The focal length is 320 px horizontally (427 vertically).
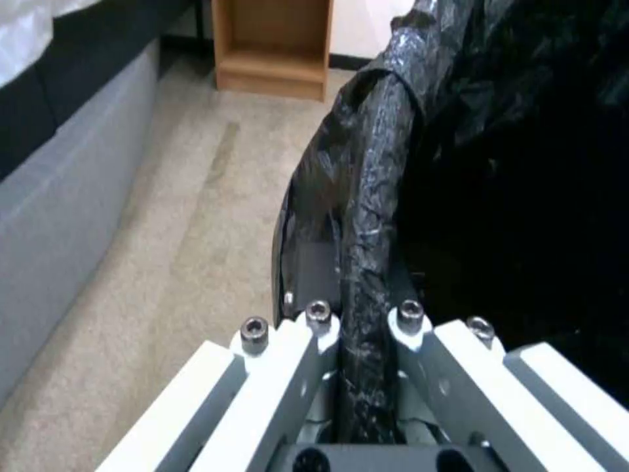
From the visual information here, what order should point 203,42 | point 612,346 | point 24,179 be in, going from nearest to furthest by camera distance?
point 612,346
point 24,179
point 203,42

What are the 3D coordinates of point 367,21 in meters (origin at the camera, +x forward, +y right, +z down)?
(1.348, 0.222, -0.675)

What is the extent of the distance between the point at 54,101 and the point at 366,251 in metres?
0.598

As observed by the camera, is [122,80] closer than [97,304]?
No

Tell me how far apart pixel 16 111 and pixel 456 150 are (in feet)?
1.767

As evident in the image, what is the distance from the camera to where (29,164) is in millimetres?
447

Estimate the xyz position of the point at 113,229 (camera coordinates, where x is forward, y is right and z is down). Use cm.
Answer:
(63.7, -40.3, -0.8)

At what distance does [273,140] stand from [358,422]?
3.017ft

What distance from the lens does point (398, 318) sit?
0.281 feet

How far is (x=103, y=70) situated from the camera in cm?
61.7

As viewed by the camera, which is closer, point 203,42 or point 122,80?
point 122,80

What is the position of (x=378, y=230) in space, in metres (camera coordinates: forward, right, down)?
(0.093, 0.019, -0.001)

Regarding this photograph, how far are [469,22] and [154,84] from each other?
107.4cm

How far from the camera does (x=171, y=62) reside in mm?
1263

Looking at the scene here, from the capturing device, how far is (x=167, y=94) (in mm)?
1080

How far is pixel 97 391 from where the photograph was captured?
0.451 m

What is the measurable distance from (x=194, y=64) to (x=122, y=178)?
749mm

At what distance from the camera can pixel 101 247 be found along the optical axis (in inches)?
23.49

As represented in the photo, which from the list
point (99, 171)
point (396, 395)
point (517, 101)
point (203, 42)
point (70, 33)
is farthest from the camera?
point (203, 42)

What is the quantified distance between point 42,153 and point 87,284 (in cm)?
18.2

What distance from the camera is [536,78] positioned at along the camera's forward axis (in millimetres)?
167

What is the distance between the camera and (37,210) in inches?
17.07

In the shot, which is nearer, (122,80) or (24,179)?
(24,179)
